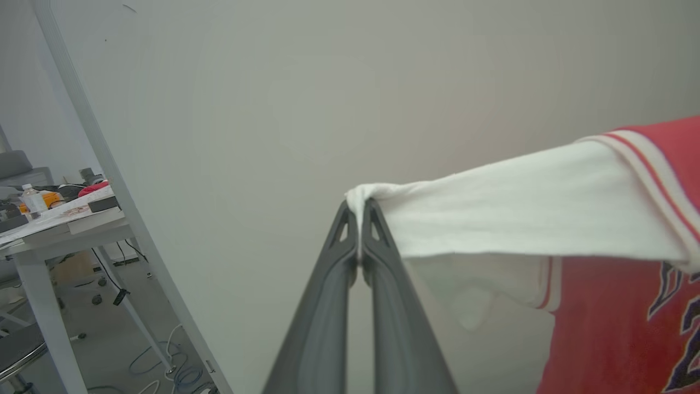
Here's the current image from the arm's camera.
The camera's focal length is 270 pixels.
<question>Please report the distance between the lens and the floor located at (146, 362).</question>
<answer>The depth is 112 cm.</answer>
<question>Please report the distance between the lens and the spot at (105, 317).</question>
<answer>The depth is 153 cm.</answer>
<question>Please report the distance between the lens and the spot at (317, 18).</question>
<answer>The depth is 33 cm.</answer>
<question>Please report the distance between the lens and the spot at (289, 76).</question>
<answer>The depth is 34 cm.</answer>
